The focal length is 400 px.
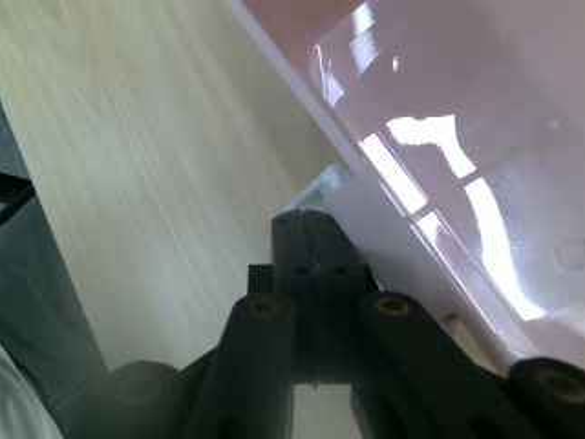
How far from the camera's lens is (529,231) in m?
0.186

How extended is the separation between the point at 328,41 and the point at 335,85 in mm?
24

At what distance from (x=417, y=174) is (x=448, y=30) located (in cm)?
7.0

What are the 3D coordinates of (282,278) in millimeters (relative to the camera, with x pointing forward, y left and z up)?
(86, 2, -13)

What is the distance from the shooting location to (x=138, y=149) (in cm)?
23.9

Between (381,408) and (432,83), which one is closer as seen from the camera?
(381,408)

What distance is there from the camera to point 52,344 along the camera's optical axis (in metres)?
0.344

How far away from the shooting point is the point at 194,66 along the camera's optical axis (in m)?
0.229

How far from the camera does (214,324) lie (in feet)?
0.746

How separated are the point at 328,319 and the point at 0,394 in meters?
0.363

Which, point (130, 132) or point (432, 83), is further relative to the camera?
point (130, 132)

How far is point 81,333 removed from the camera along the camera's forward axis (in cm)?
33.9

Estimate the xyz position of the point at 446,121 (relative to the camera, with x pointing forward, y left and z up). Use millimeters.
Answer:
(194, -73, 47)

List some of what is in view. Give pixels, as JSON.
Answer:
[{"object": "white latch", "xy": [320, 183]}]

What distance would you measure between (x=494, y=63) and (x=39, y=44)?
0.915ft

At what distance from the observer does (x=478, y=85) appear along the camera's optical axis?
0.190m

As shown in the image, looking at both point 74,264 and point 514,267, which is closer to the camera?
point 514,267

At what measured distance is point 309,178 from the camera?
212 mm
